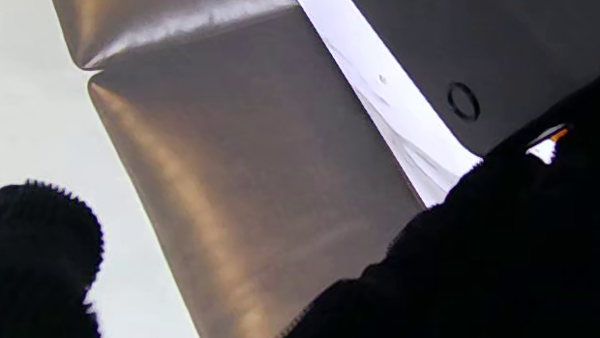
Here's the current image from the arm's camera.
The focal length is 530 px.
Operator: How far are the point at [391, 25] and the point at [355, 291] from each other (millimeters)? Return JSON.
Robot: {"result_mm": 89}
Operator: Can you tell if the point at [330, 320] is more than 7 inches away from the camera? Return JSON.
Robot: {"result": false}
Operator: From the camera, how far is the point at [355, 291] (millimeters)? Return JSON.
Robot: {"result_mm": 115}
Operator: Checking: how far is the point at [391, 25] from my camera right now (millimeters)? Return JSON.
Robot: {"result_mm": 165}
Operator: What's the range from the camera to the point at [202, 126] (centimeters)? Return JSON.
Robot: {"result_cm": 41.4}
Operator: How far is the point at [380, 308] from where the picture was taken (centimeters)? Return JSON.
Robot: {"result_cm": 11.0}
